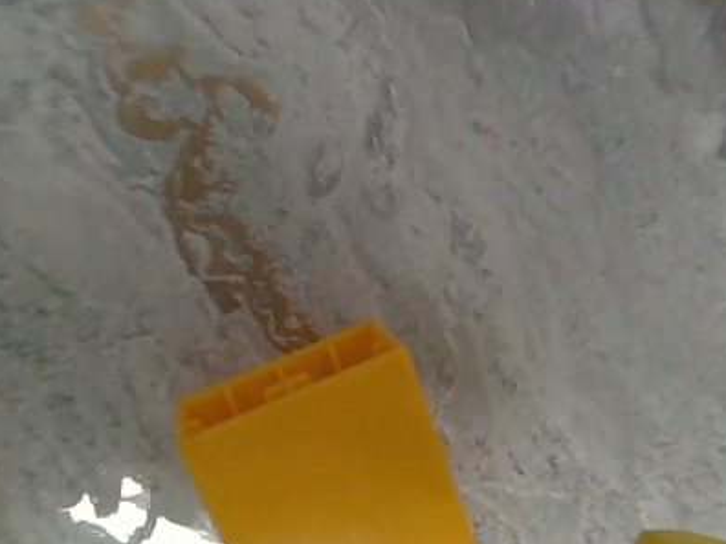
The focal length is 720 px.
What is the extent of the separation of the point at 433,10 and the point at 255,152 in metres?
0.031

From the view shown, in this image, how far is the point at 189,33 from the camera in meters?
0.093

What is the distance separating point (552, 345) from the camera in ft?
0.378

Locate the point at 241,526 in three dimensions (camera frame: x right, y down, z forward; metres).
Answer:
(-0.016, 0.033, 0.090)

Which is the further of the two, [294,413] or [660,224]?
[660,224]

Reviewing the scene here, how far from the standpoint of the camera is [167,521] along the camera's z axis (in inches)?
4.09

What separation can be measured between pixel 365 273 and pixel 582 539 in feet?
0.200

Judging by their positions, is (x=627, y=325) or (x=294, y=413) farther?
(x=627, y=325)

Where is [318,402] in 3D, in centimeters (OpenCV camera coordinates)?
(-0.6, 1.7, 9.1)

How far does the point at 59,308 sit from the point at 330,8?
5.5 centimetres

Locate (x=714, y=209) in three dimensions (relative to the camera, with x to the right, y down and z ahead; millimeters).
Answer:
(55, -10, 118)

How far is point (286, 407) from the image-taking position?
90 mm

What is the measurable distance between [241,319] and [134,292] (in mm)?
15

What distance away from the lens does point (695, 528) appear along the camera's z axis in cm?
12.9

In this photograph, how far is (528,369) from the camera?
11.5 cm

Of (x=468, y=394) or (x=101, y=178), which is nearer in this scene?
(x=101, y=178)

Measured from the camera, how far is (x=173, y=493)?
103 mm

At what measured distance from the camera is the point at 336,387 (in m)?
0.091

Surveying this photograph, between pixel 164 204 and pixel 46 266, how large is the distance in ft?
0.059

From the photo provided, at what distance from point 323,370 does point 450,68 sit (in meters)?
0.046

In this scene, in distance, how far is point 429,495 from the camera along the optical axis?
0.097m
